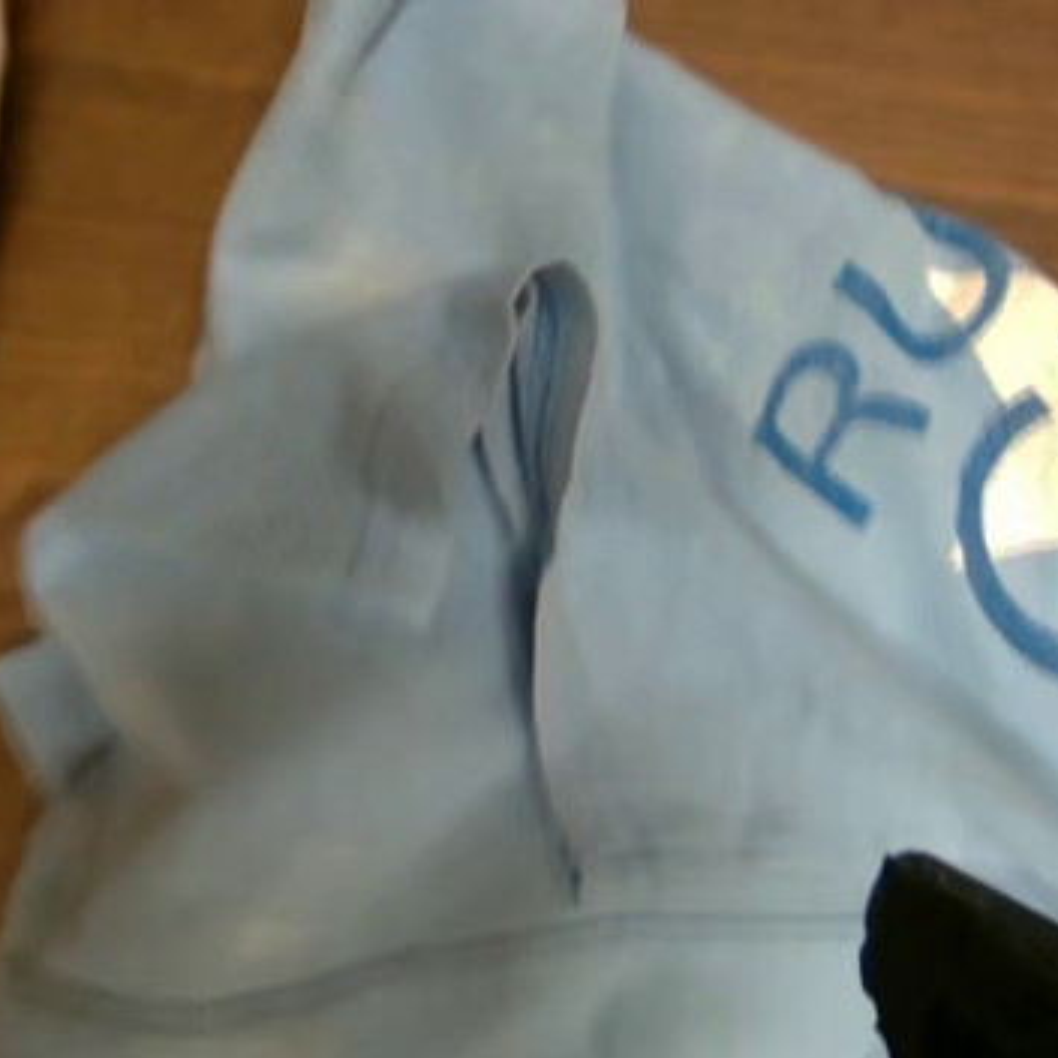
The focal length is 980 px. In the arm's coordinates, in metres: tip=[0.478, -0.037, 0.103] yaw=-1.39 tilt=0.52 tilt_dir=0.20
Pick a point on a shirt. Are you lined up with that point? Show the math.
Shirt: at (344, 602)
Spot straight below the gripper: (408, 751)
Error right in the picture ≈ -0.013 m
Error up in the picture ≈ 0.028 m
Picture right, in the arm's axes = (cos(yaw), sin(yaw)) = (cos(-1.39), sin(-1.39)) = (0.180, -0.984)
Picture up, in the arm's axes = (-sin(yaw), cos(yaw)) = (0.984, 0.180)
Move = error right × picture right + error up × picture up = -0.013 × (0.180, -0.984) + 0.028 × (0.984, 0.180) = (0.025, 0.018) m
Goal = tip + move = (0.478, -0.037) + (0.025, 0.018) = (0.503, -0.019) m
Distance to move = √(0.025² + 0.018²) = 0.031 m
Lined up (within 0.02 m)? 0.031 ≥ 0.02, so no
